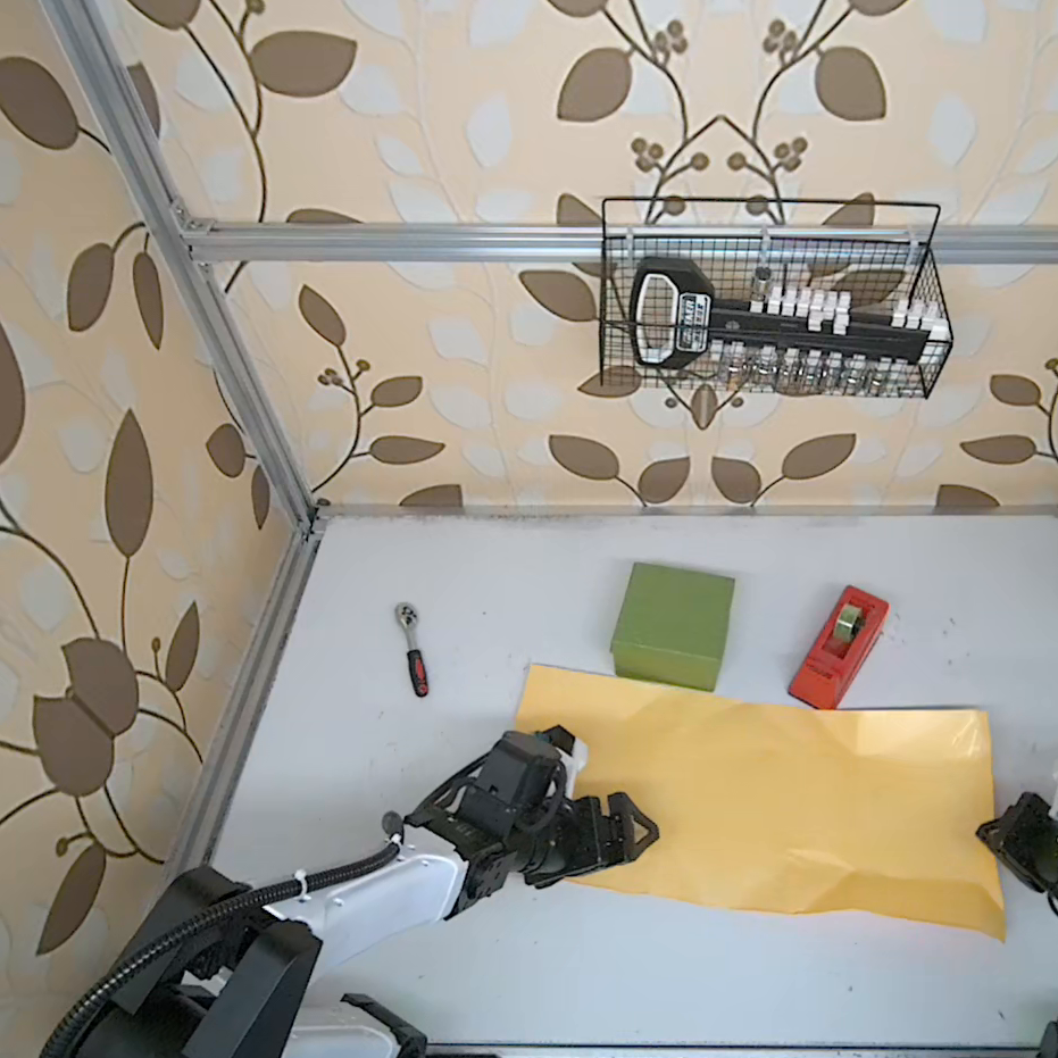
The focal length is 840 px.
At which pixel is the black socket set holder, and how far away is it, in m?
(677, 316), 0.852 m
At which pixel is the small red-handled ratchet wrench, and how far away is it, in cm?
(407, 616), 109.2 cm
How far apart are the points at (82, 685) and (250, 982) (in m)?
0.501
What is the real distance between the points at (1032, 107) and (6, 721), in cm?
111.2
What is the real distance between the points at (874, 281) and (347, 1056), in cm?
90.7
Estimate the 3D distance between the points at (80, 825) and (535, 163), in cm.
80.7
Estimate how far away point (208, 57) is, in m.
0.811
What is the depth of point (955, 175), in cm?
88.6
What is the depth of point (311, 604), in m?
1.147
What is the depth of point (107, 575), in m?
0.864
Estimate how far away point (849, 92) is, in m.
0.827
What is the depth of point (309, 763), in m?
0.993
